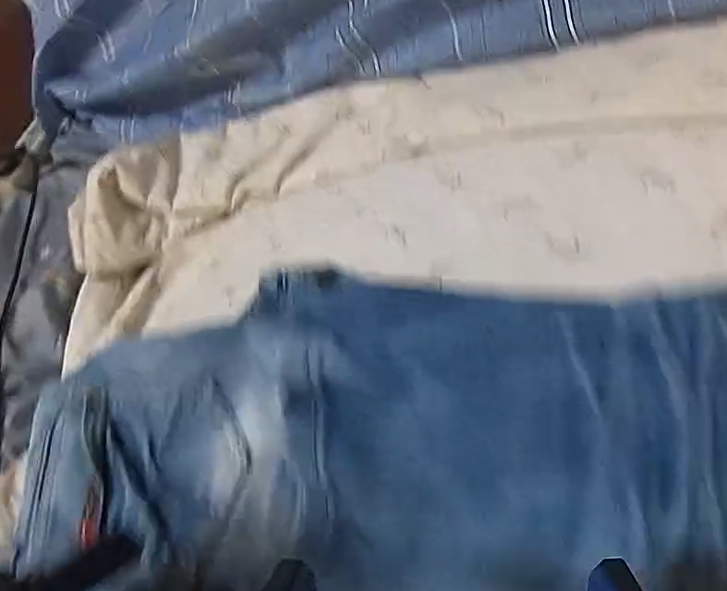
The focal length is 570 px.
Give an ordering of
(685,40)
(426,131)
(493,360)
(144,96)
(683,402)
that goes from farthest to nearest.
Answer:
(144,96) > (426,131) > (685,40) > (493,360) > (683,402)

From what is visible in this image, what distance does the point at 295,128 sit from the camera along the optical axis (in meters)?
0.486

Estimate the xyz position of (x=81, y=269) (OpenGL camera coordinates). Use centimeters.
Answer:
(-26.1, 3.5, -48.4)

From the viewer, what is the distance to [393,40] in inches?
16.78

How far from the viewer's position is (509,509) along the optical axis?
165 millimetres

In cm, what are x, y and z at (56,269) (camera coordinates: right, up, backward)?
(-29.8, 3.9, -49.7)

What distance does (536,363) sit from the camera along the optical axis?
0.177 m

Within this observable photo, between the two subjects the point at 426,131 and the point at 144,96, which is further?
the point at 144,96

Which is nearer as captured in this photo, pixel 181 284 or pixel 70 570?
pixel 70 570

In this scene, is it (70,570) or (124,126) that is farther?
(124,126)

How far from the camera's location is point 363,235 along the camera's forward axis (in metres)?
0.344

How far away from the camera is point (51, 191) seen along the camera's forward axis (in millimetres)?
602

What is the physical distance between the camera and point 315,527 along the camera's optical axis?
0.210 m

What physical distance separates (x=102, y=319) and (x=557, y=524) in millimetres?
443

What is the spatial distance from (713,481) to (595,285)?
106 millimetres

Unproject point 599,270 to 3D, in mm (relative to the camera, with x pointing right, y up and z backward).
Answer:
(98, 13, -226)

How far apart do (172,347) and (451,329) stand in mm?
181

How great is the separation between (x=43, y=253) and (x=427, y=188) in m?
0.440

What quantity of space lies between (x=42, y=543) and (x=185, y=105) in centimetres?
43.7

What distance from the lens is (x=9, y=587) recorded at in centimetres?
17.6

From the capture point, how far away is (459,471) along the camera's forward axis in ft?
0.596

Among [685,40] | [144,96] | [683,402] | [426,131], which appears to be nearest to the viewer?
[683,402]

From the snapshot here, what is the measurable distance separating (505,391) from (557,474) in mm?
33
